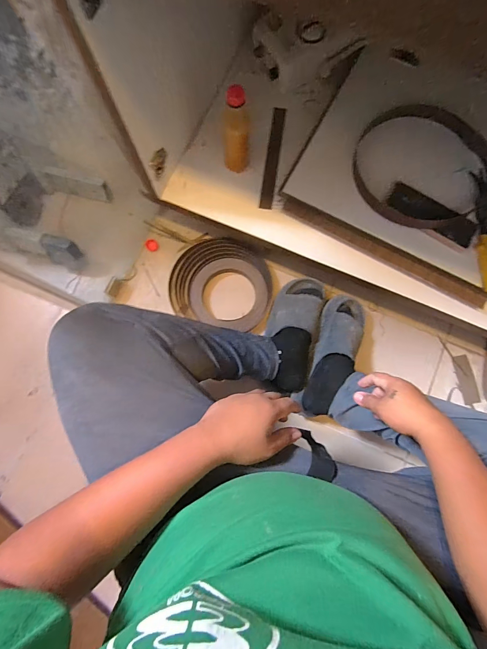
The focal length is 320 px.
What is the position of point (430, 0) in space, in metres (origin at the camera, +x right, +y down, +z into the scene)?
(0.341, -0.592, 0.575)

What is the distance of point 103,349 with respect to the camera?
0.407m

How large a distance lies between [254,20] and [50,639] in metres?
0.970

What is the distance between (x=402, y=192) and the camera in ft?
1.949

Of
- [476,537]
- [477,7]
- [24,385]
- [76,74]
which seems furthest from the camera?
[24,385]

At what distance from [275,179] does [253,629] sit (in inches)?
27.42

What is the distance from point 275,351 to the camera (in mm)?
627

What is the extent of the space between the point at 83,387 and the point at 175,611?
26.9cm

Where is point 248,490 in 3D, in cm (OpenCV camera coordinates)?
(0.5, 17.6, 33.3)

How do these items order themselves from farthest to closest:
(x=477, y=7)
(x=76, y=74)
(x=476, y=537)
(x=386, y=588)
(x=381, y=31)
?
(x=381, y=31), (x=477, y=7), (x=76, y=74), (x=476, y=537), (x=386, y=588)

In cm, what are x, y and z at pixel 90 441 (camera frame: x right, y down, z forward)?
(-19.2, 14.7, 39.5)

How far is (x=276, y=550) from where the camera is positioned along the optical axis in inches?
10.05

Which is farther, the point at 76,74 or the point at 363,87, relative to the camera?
the point at 363,87

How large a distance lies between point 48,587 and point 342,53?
38.56 inches

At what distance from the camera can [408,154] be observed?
650 millimetres

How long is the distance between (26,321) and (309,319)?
0.680 m

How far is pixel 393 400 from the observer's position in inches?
17.66

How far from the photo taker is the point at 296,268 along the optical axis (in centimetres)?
76.6

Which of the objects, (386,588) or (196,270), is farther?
(196,270)

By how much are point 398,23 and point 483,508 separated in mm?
832

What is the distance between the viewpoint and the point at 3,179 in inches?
27.31

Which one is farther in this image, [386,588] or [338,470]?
[338,470]

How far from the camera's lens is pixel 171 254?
80.1cm
